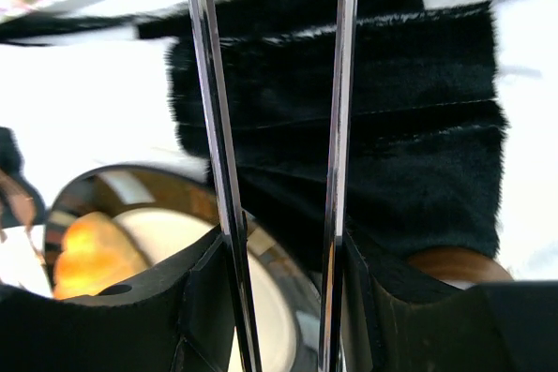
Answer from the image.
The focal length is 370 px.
Can you tell if your hand is to the left of the golden-orange croissant at [89, 248]?
A) No
B) Yes
Answer: A) No
Would the fingertips stop short of the golden-orange croissant at [89, 248] with the gripper advancing 0.013 m?
A) Yes
B) No
Answer: A) Yes
